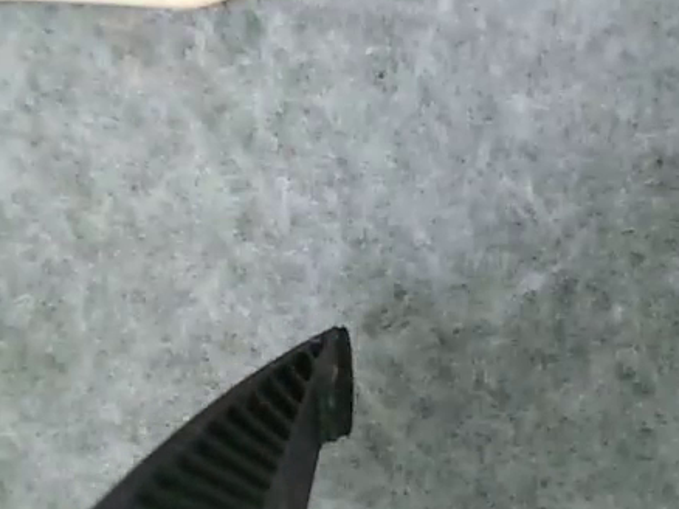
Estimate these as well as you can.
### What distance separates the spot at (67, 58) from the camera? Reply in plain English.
From the viewpoint of this photo, the spot at (67, 58) is 149 mm away.

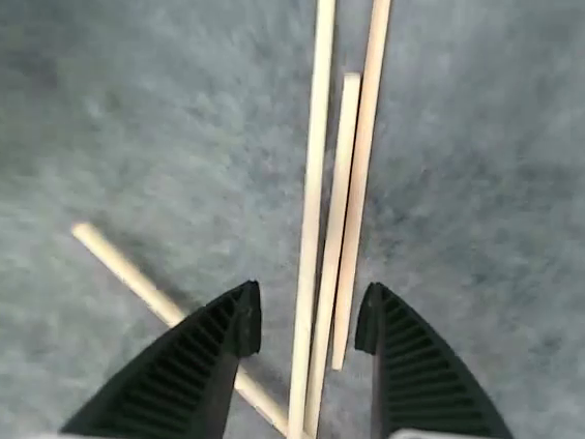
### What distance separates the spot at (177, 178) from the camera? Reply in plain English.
From the viewpoint of this photo, the spot at (177, 178) is 171 mm away.

